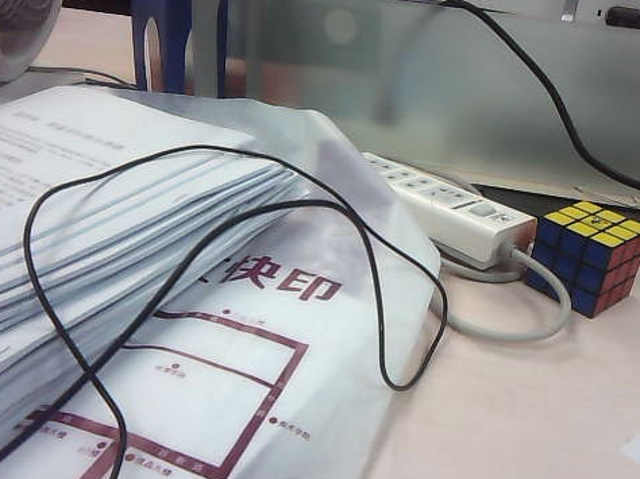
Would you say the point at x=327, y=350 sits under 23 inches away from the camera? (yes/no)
Yes.
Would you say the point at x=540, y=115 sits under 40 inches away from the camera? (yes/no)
Yes.
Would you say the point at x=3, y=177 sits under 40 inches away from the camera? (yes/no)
Yes.
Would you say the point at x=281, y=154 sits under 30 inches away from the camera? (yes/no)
Yes.
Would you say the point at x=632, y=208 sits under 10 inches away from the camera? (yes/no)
No.
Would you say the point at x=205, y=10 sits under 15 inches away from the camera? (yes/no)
No.
